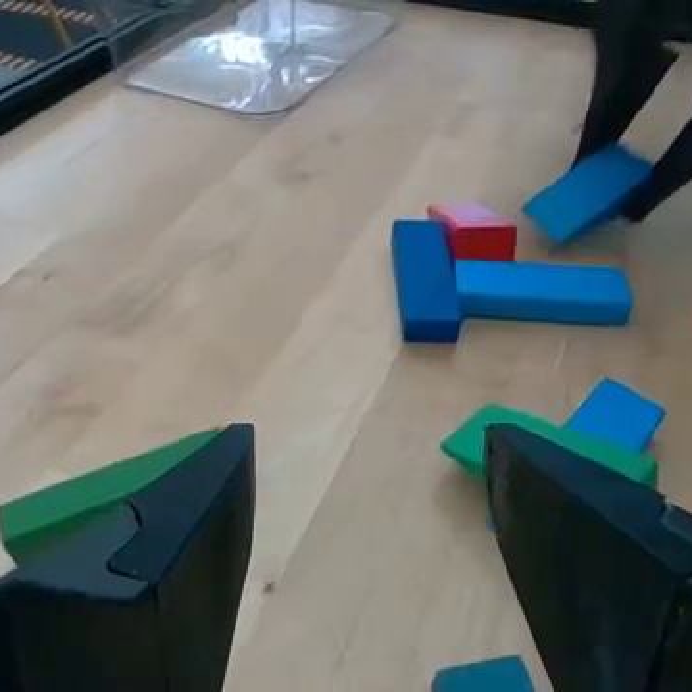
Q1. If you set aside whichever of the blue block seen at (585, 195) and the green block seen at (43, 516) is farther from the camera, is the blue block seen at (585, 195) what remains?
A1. no

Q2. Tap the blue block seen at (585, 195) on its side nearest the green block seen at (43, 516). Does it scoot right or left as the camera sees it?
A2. right

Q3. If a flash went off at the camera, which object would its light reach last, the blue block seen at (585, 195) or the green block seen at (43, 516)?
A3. the blue block

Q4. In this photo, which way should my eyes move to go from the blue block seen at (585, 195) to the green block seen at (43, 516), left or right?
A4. left

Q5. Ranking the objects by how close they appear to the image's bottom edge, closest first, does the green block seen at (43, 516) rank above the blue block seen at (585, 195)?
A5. yes

